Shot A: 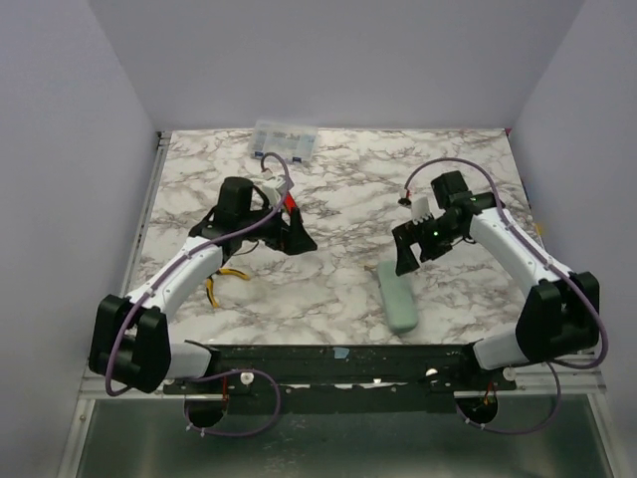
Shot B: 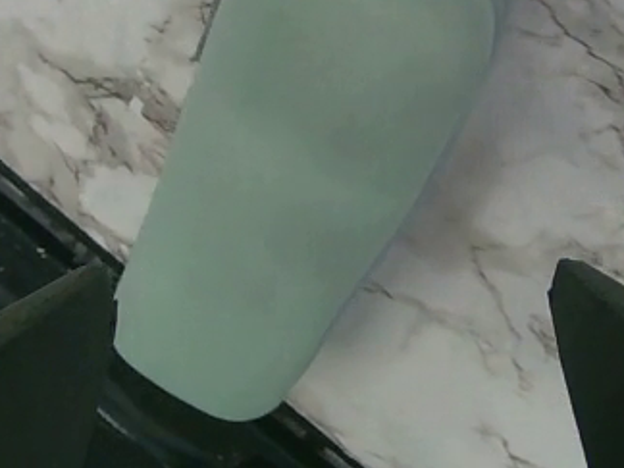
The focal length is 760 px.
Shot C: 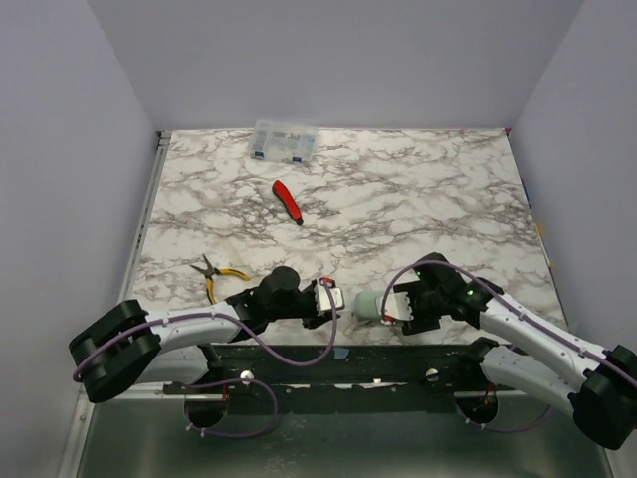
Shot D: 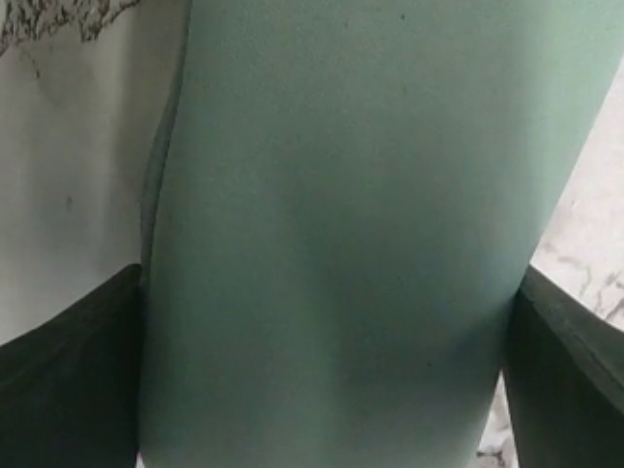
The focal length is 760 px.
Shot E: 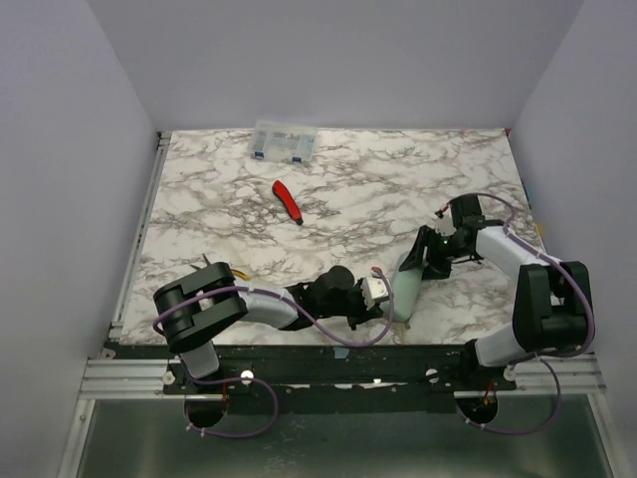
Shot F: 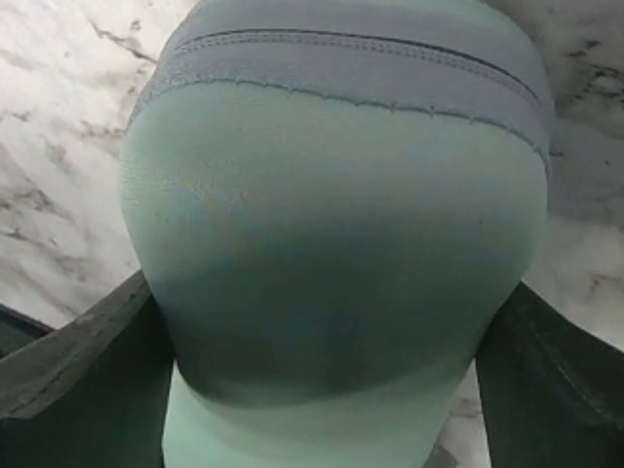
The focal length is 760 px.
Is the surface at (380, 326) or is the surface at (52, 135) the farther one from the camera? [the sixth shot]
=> The surface at (52, 135).
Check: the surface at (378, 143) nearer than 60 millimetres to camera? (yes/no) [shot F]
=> No.
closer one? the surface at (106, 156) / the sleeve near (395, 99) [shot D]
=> The sleeve near (395, 99).
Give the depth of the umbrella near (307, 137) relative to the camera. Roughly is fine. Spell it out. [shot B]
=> One hundred ninety-four millimetres.
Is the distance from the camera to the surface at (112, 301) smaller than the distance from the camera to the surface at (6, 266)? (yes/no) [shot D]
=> Yes.
